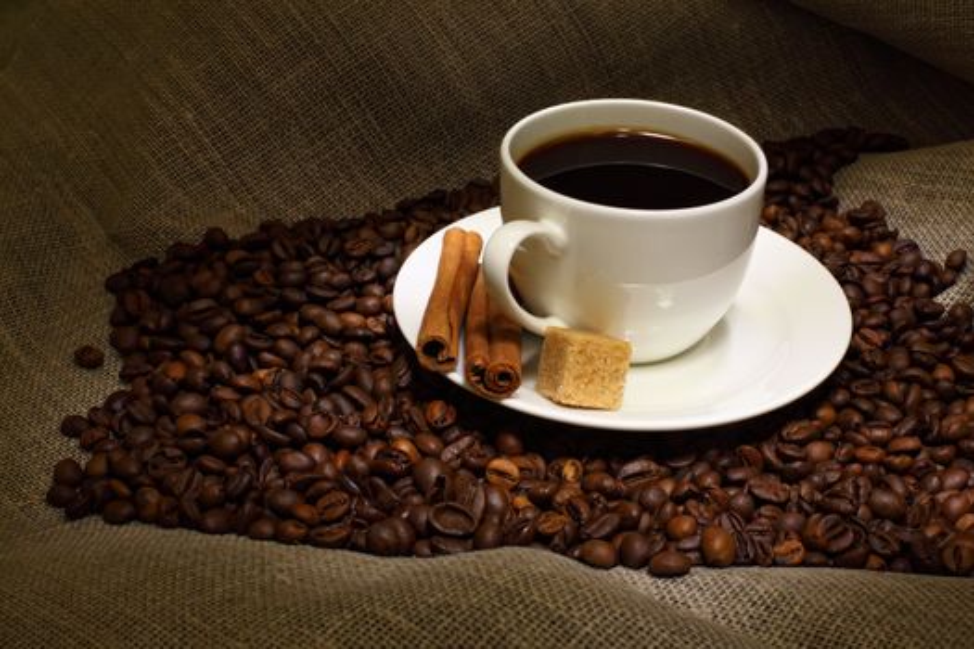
Prompt: Could you tell me whether the brown sugar cube would fit into a gap 4 centimetres wide? (yes/no)
Response: Yes

Prompt: Looking at this picture, how long is the rim of cup at <650, 128>?
Response: 8.5 centimetres

Prompt: Set the gripper width for the coffee cup at <624, 221>: how wide is it?
Response: 8.7 centimetres

Prompt: I'd like the real length of the white saucer, please.
Response: 14.9 centimetres

Prompt: Ignore everything else; how wide is the cinnamon stick at <449, 301>?
Response: 1.2 centimetres

